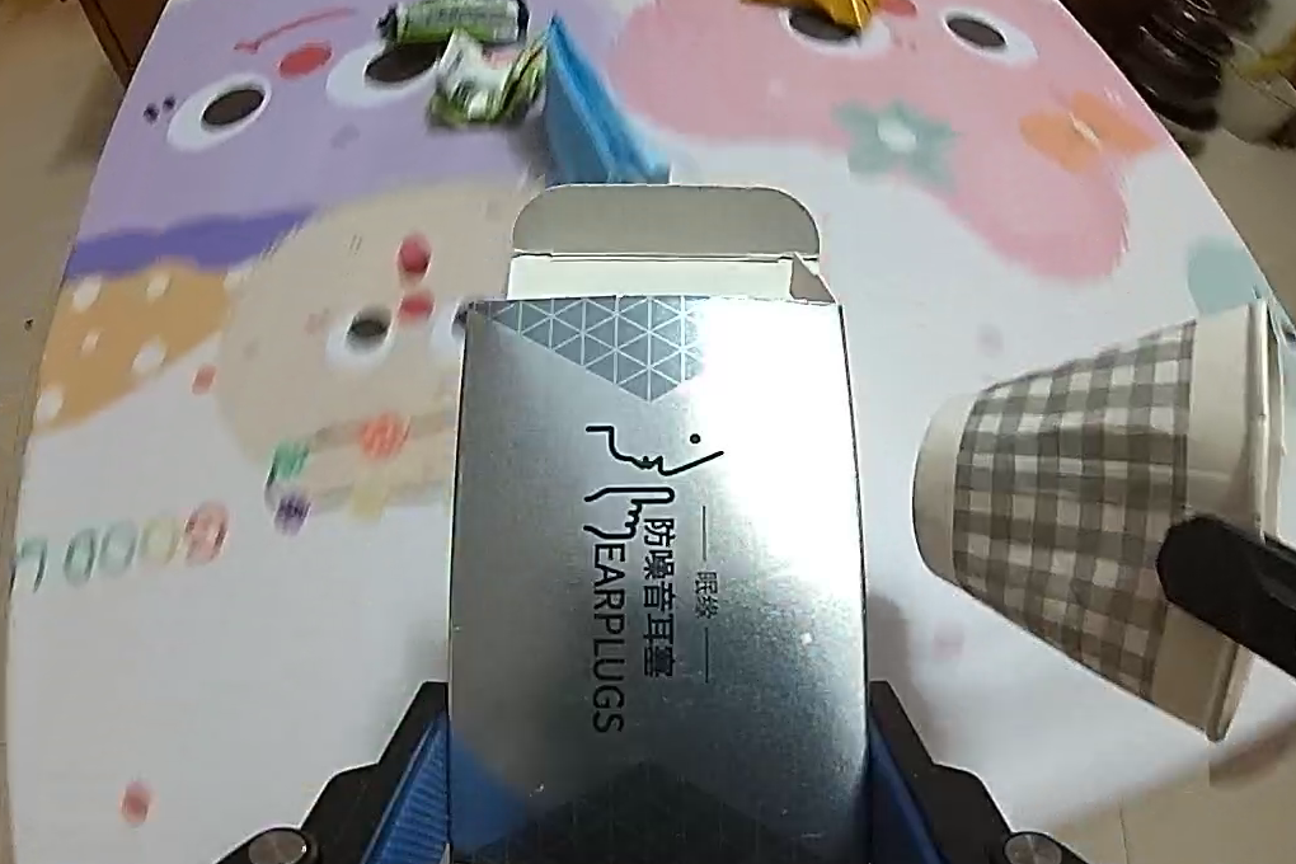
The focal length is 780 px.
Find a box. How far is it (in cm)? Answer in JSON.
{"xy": [657, 563], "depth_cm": 10.2}
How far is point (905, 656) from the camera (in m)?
0.248
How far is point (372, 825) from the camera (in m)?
0.080
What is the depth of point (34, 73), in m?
1.418
